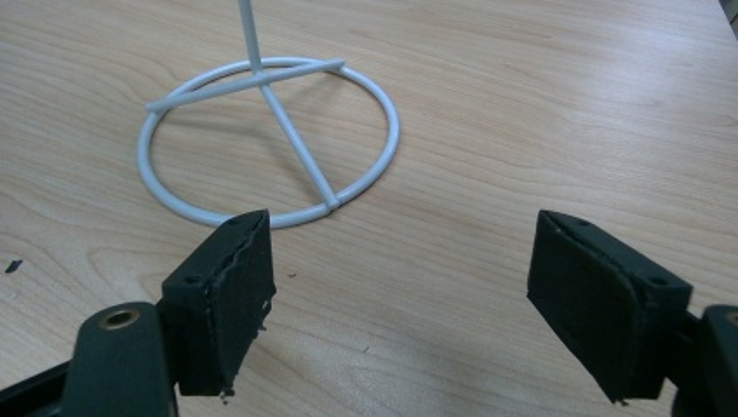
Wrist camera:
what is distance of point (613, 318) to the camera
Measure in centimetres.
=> It's roughly 7 cm from the lens.
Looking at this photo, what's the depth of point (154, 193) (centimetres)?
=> That's 17 cm.
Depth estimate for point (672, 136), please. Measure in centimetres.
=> Its depth is about 21 cm.
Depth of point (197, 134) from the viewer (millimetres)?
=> About 202 mm.
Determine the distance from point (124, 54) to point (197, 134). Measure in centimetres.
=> It comes to 11 cm.
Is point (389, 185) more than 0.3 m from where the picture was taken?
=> no
